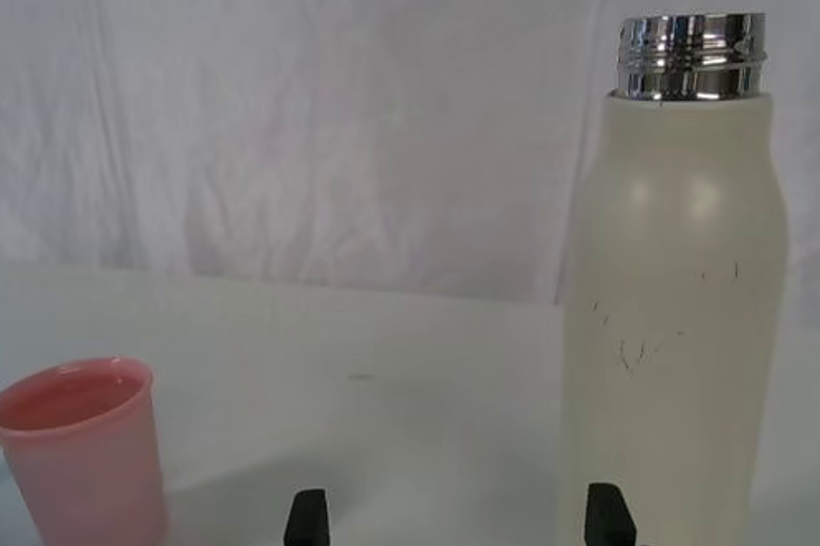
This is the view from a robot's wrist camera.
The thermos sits 19.8 cm from the camera.
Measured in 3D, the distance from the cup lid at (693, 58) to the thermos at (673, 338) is 8.2 cm.
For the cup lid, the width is 2.4 cm.
